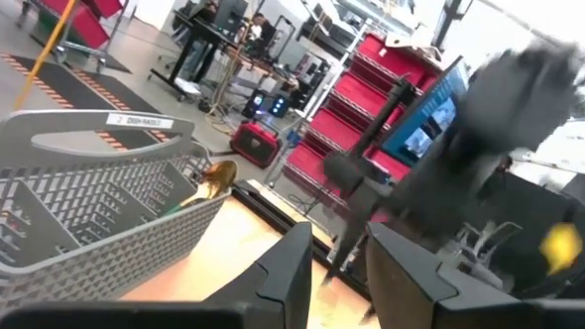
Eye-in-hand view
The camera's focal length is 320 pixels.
1. how much further does the gripper need to advance to be level with the basket located at column 115, row 191
9.8 inches.
2. Relative to my fingertips, how far to the side is the basket located at column 115, row 191?
9.4 inches to the left.
